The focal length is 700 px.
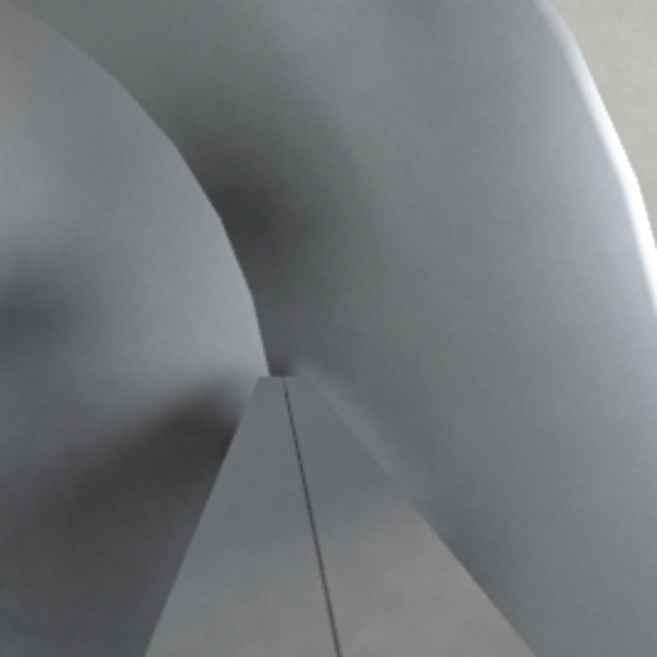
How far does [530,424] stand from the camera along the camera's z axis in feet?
0.342

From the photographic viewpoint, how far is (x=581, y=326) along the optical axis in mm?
104

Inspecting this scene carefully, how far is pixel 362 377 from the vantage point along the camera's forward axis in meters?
0.103

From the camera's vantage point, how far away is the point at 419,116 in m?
0.099

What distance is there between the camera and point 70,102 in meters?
0.089

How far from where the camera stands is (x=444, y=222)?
0.333ft

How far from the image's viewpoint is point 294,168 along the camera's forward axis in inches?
3.87
